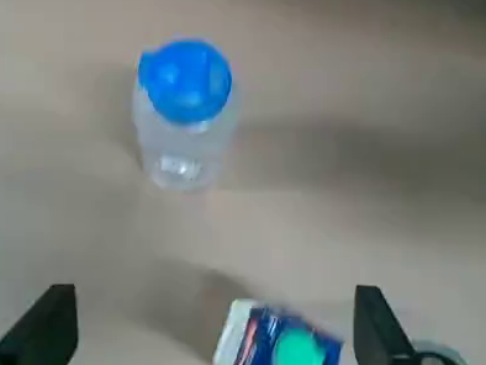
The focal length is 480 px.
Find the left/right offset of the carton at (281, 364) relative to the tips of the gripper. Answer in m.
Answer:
0.033 m right
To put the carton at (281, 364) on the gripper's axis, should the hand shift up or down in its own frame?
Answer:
down
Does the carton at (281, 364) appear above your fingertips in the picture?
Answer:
no
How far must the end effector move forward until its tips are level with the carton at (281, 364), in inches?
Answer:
6.9 in
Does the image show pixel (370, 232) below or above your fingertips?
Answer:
above
